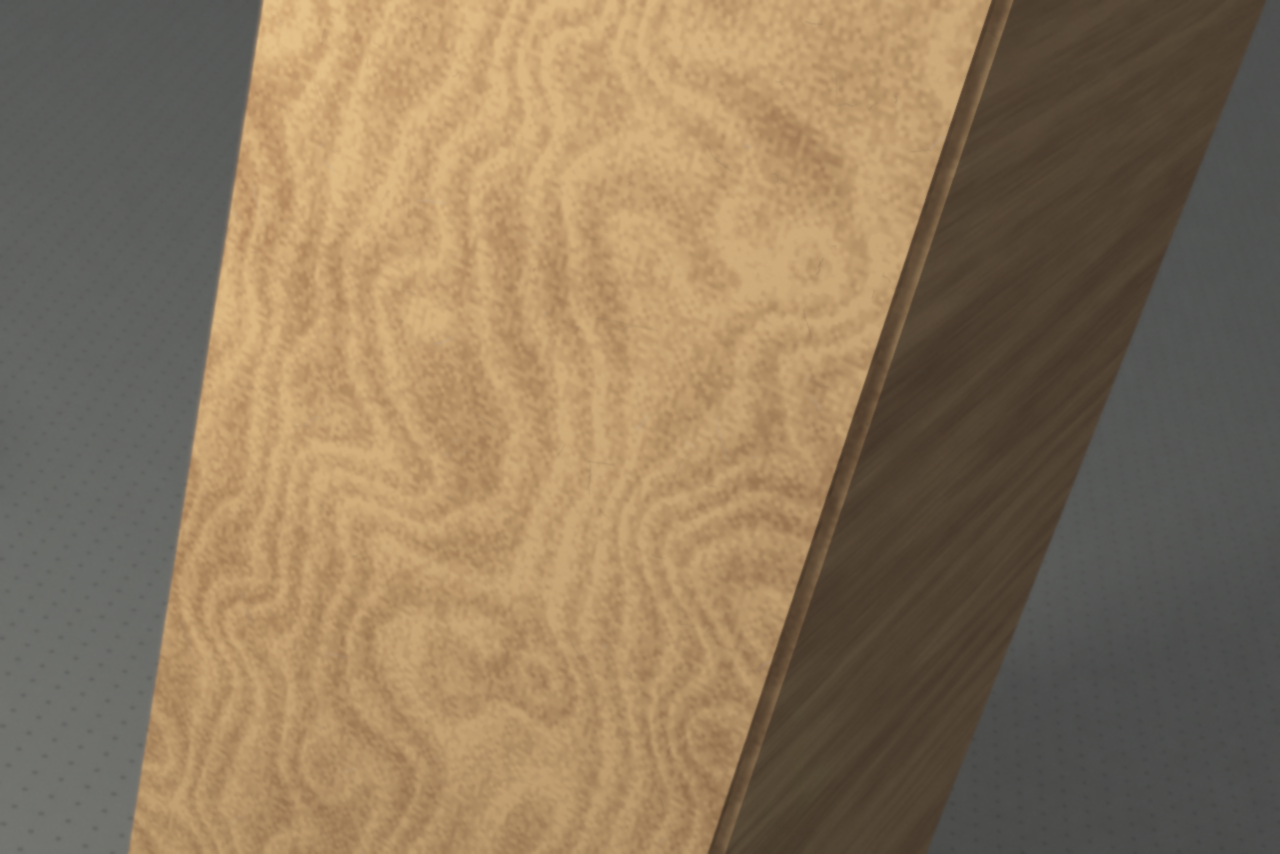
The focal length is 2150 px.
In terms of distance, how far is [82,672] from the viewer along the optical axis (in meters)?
1.02

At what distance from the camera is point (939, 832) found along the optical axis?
106.9 centimetres

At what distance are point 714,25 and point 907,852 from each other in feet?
1.46

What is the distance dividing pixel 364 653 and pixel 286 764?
5.4 centimetres

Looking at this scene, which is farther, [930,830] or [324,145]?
[930,830]

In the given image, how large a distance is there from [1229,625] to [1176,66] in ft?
2.47

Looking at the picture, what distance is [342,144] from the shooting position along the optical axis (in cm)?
54.5

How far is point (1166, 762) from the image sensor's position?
116.9 centimetres

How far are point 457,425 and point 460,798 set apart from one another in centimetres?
11.3

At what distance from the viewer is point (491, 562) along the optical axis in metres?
0.57

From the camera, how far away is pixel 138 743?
0.98m

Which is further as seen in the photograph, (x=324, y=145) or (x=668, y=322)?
(x=324, y=145)

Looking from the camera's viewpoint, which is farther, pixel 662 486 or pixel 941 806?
pixel 941 806

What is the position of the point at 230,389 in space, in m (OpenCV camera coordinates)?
(-0.113, -0.010, 0.593)

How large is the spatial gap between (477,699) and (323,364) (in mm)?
100

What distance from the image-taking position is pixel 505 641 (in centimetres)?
57.3

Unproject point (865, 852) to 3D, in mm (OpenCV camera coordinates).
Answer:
(79, 149, 751)

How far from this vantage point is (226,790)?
649 mm

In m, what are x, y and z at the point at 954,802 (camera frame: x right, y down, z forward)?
(0.160, 0.191, 1.093)

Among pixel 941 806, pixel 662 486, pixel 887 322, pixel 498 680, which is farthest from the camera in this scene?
pixel 941 806

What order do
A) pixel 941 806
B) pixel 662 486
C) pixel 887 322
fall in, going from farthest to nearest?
pixel 941 806 → pixel 662 486 → pixel 887 322

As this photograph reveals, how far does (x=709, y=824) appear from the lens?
55.9 centimetres

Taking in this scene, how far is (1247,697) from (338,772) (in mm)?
766
